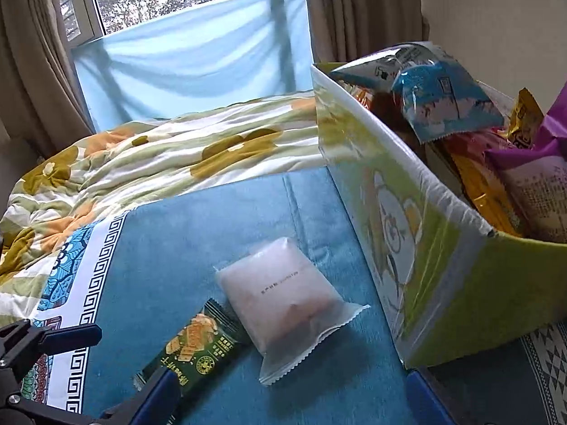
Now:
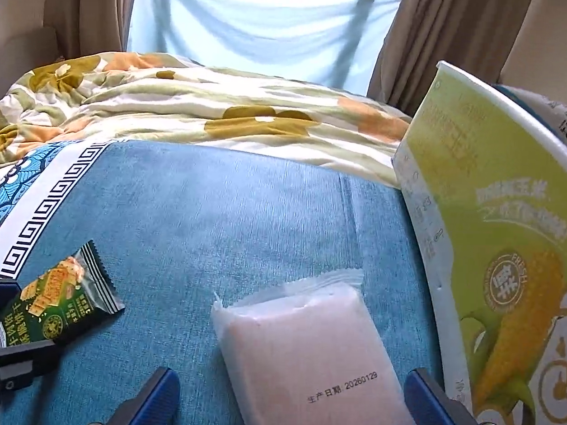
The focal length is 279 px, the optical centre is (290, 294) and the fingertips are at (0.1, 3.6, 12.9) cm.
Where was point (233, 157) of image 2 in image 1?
[213, 192]
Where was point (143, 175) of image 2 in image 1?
[159, 225]
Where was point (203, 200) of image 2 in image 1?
[201, 226]
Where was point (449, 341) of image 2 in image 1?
[364, 248]
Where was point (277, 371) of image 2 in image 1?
[246, 286]
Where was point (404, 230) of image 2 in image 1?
[334, 194]
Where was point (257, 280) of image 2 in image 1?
[240, 256]
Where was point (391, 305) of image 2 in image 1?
[328, 241]
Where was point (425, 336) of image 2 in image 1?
[356, 252]
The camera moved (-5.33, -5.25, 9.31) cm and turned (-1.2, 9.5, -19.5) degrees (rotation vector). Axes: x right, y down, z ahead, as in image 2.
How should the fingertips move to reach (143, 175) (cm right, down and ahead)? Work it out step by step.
Same point in image 1: (159, 225)
Lens distortion: too large to triangulate
Depth by eye ≈ 17.6 cm
Right of the camera ≈ -11.1 cm
Down from the camera ≈ -9.0 cm
Offset = (right, down, depth) − fingertips = (-11.1, -9.0, 17.6) − (0.1, 3.6, 12.9) = (-11.2, -12.6, 4.7) cm
Between the fingers? no
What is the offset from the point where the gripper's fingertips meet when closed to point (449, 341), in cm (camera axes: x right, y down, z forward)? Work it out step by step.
Same point in image 1: (364, 248)
Lens distortion: too large to triangulate
Depth by eye ≈ 13.6 cm
Right of the camera ≈ 8.9 cm
Down from the camera ≈ 2.6 cm
Offset = (right, down, depth) − fingertips = (8.9, 2.6, 13.6) − (0.1, 3.6, 12.9) = (8.8, -1.0, 0.7) cm
Between the fingers? no
